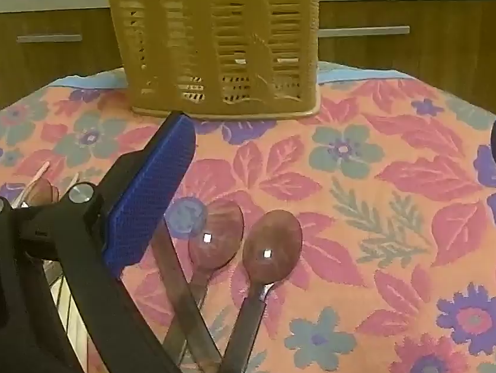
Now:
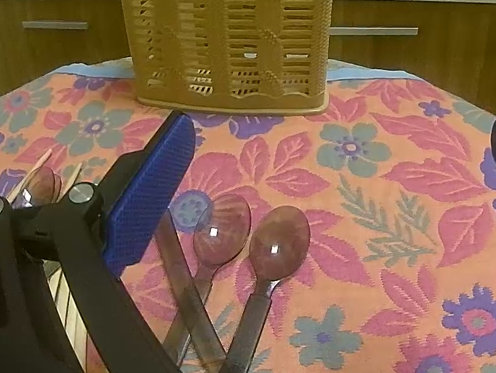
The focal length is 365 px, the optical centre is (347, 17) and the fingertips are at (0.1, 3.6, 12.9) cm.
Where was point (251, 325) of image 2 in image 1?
[245, 328]
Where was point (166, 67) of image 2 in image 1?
[159, 76]
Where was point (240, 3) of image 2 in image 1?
[228, 10]
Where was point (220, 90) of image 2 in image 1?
[212, 97]
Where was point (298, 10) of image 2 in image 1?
[286, 14]
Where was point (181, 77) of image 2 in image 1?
[173, 85]
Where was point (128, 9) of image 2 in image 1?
[118, 20]
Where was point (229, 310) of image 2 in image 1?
[225, 314]
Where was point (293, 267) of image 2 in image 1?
[286, 270]
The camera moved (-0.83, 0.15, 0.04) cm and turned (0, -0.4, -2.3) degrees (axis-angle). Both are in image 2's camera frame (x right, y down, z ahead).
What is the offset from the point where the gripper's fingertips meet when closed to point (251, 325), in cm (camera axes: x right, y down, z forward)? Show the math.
Same point in image 1: (245, 328)
Lens distortion: too large to triangulate
Estimated depth ~ 12.8 cm
Right of the camera ~ -4.8 cm
Down from the camera ~ 15.2 cm
From the fingertips = (right, down, depth) - fingertips = (-4.8, 15.2, 12.8) - (0.1, 3.6, 12.9) = (-4.9, 11.6, -0.1) cm
Between the fingers? no
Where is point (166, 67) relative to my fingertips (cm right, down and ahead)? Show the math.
Same point in image 1: (159, 76)
Lens distortion: too large to triangulate
Estimated depth ~ 29.2 cm
Right of the camera ~ -15.9 cm
Down from the camera ~ 4.4 cm
From the fingertips = (right, down, depth) - fingertips = (-15.9, 4.4, 29.2) - (0.1, 3.6, 12.9) = (-16.0, 0.8, 16.3) cm
Between the fingers? no
